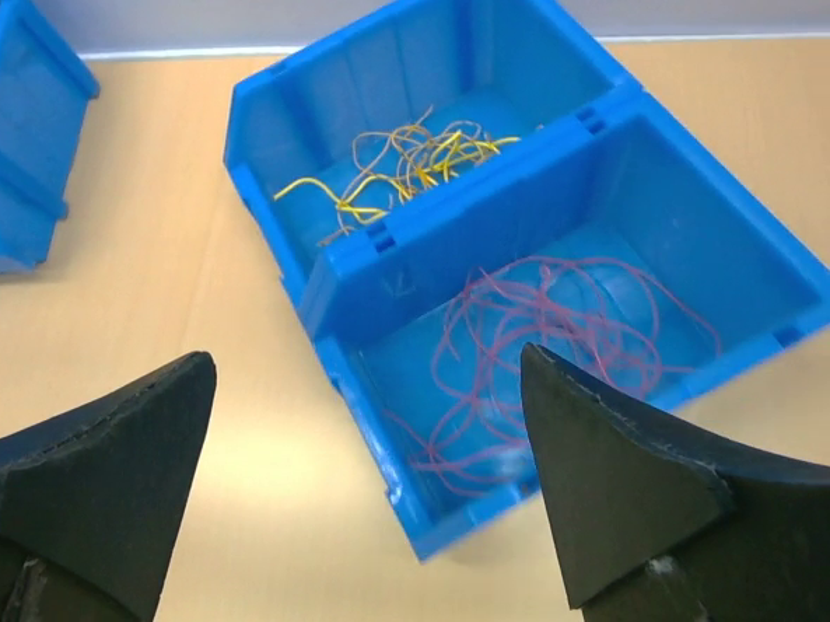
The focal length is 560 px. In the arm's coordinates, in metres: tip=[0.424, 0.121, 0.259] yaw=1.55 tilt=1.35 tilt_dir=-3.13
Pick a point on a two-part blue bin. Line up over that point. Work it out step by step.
Two-part blue bin: at (613, 181)
Where the gripper would land: (439, 480)
Gap right in the picture ≈ 0.126 m
Gap up in the picture ≈ 0.171 m
Picture right, in the arm's axes = (cos(yaw), sin(yaw)) = (cos(1.55), sin(1.55)) = (0.021, 1.000)
Picture up, in the arm's axes = (-sin(yaw), cos(yaw)) = (-1.000, 0.021)
Move = gap right × picture right + gap up × picture up = 0.126 × (0.021, 1.000) + 0.171 × (-1.000, 0.021) = (-0.168, 0.130) m
New position = tip + move = (0.424, 0.121) + (-0.168, 0.130) = (0.256, 0.251) m
Length of the move = √((-0.168)² + 0.130²) = 0.212 m
Lined up to begin with (within 0.02 m)? 0.212 ≥ 0.02, so no
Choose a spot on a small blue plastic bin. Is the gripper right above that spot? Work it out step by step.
Small blue plastic bin: at (480, 48)
Where the gripper would land: (439, 480)
Gap right in the picture ≈ 0.054 m
Gap up in the picture ≈ 0.305 m
Picture right, in the arm's axes = (cos(yaw), sin(yaw)) = (cos(1.55), sin(1.55)) = (0.021, 1.000)
Picture up, in the arm's axes = (-sin(yaw), cos(yaw)) = (-1.000, 0.021)
Move = gap right × picture right + gap up × picture up = 0.054 × (0.021, 1.000) + 0.305 × (-1.000, 0.021) = (-0.304, 0.060) m
New position = tip + move = (0.424, 0.121) + (-0.304, 0.060) = (0.120, 0.181) m
Length of the move = √((-0.304)² + 0.060²) = 0.310 m
Lined up (within 0.02 m)? 0.310 ≥ 0.02, so no
